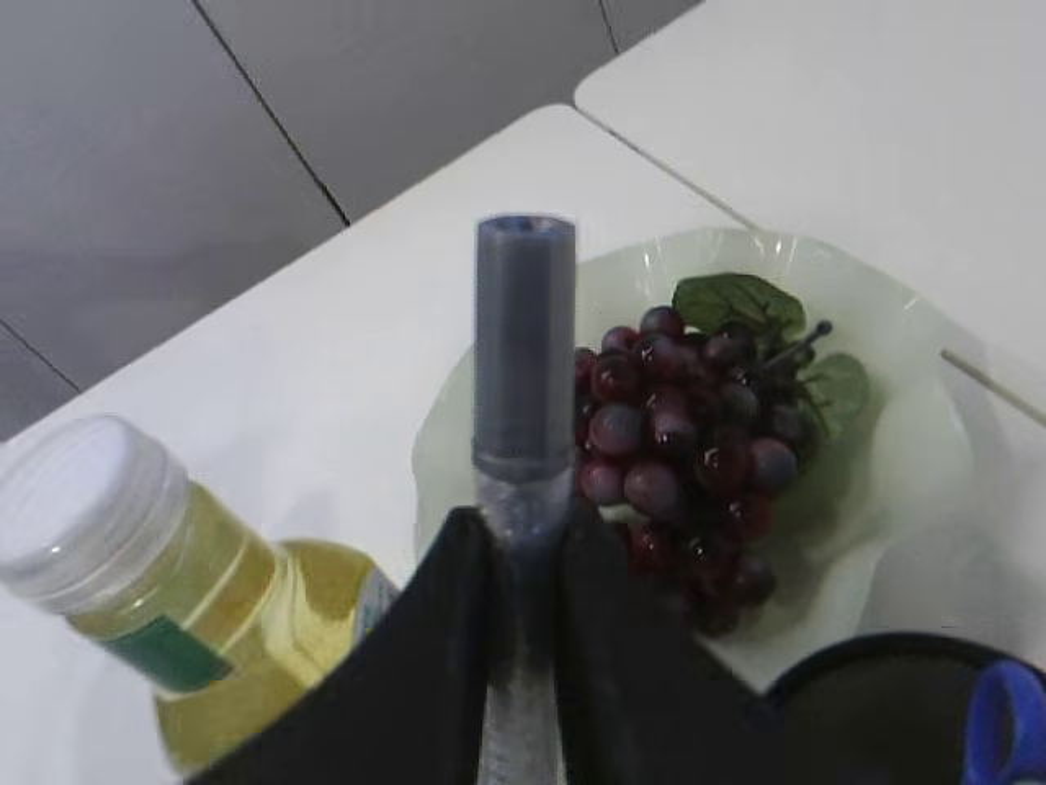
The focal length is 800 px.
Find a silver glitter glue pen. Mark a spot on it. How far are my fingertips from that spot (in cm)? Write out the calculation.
Where the fingertips would meet: at (518, 529), depth ≈ 12.1 cm
Silver glitter glue pen: at (525, 252), depth ≈ 9.3 cm
Forward = object depth − fingertip depth = 9.3 − 12.1 = -2.8 cm
Right of the fingertips ≈ 0.1 cm
Down from the fingertips ≈ -3.8 cm
Distance = √(forward² + right² + down²) = √((-2.8)² + 0.1² + (-3.8)²) = 4.7 cm
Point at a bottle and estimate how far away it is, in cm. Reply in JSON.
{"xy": [234, 620], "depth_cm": 19.2}
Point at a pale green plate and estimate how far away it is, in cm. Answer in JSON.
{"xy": [888, 481], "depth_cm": 29.9}
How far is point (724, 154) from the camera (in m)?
0.526
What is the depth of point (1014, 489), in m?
0.303
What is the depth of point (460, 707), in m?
0.075
